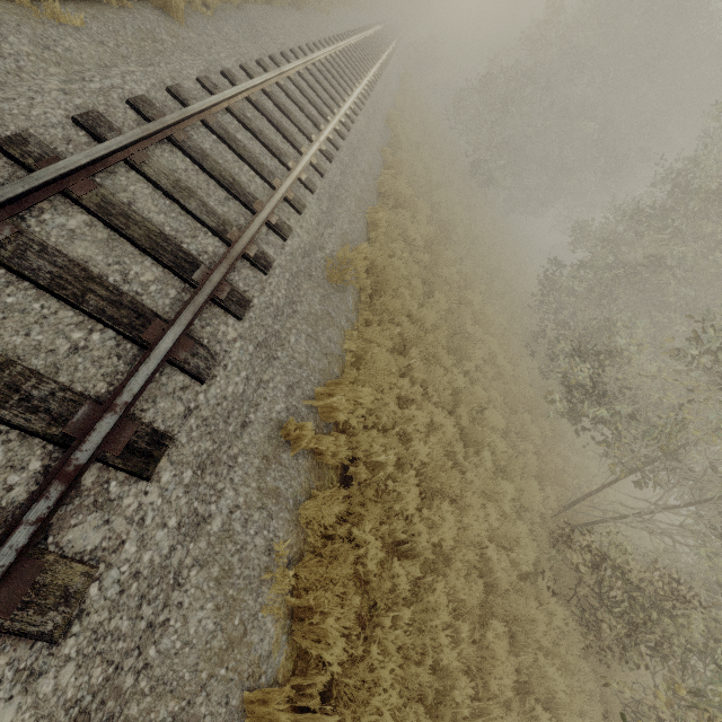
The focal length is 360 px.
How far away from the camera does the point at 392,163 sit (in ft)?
41.1

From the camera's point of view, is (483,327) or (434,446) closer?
(434,446)

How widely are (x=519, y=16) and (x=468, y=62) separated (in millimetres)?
6706

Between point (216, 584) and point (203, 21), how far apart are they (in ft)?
33.4

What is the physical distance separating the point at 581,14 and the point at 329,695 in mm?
30348

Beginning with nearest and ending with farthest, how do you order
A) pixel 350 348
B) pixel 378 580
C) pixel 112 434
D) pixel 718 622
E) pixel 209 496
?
pixel 112 434
pixel 209 496
pixel 378 580
pixel 350 348
pixel 718 622

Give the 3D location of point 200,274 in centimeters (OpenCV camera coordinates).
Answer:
(-178, -95, 399)

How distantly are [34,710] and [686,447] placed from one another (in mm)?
11277

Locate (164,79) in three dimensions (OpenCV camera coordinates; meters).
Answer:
(-2.90, -4.15, 5.32)

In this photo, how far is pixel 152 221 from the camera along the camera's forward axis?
156 inches

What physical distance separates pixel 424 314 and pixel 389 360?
9.28 feet

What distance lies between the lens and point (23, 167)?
3205 millimetres

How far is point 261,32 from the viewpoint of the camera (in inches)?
380

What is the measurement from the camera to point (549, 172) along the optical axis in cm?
2402

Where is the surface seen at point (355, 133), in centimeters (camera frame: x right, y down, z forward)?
(-15, -694, 1102)

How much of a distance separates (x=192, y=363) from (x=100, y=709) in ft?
7.88

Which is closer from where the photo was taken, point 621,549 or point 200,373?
point 200,373

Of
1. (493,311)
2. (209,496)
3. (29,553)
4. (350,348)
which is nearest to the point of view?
(29,553)

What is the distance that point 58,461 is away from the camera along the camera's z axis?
2.38 meters

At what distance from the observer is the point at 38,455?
239 cm

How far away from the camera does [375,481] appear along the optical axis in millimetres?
5363

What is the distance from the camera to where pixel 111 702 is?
7.13 ft

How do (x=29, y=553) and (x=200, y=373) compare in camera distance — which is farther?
(x=200, y=373)
